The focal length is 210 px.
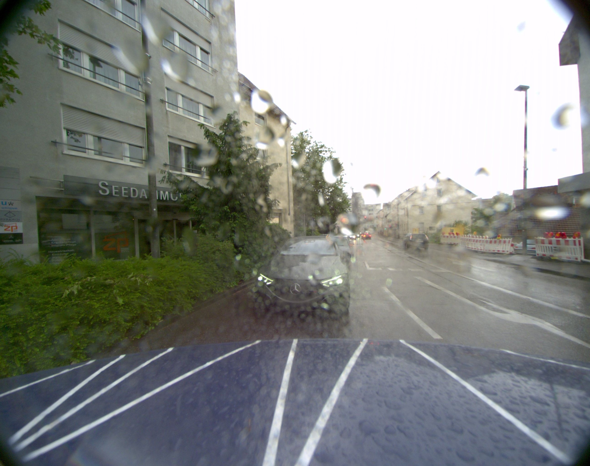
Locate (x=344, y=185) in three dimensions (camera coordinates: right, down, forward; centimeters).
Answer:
(796, -815, 3403)

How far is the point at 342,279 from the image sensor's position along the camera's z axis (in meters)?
3.87

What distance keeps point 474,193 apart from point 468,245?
22791 mm

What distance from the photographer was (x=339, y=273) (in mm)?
4213

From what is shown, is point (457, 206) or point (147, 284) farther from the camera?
point (457, 206)

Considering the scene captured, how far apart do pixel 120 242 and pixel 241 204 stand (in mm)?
6935

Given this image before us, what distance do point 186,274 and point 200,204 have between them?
120 inches

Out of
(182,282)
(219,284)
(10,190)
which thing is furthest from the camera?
(10,190)

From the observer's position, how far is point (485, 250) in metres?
15.4

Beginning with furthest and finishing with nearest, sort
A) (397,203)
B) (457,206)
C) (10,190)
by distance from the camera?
(397,203) > (457,206) > (10,190)

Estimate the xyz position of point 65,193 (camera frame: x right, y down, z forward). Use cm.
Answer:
(-711, -127, 639)

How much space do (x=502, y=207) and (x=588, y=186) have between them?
81.5m

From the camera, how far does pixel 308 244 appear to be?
18.7 feet

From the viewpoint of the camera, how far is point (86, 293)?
2701 mm

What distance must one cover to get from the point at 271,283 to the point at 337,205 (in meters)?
26.8

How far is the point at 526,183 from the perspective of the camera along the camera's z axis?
12.3m

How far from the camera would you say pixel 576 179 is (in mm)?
8792

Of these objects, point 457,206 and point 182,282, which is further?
point 457,206

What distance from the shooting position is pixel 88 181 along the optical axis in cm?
693

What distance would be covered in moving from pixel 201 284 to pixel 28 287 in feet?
7.64

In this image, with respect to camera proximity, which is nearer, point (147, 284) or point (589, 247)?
point (147, 284)

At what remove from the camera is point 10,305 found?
2.37 m

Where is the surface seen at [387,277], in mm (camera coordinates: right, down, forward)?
(3437, 1597, 7791)
